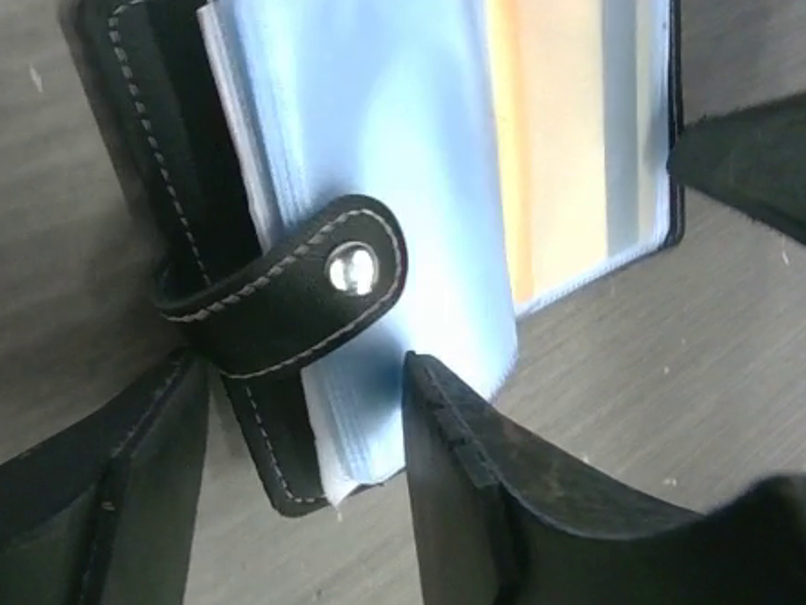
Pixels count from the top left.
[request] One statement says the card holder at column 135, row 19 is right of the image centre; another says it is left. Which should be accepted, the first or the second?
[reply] the second
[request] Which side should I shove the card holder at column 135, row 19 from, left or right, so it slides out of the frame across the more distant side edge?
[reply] left
